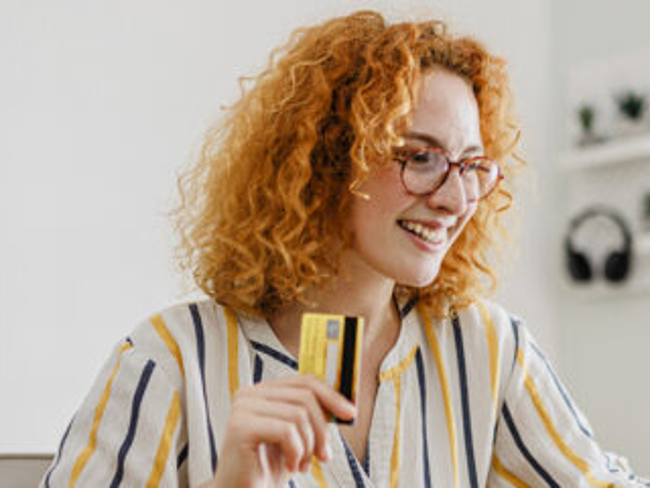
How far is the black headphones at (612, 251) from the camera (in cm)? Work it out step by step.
Edge pixels: (605, 205), (605, 283)
Actual span ≈ 18.2 cm
Span in pixels = 283 - 205 = 78 px
Focal length ≈ 1270 px
Depth = focal length * actual span / span in pixels = 1270 * 18.2 / 78 = 296.3 cm
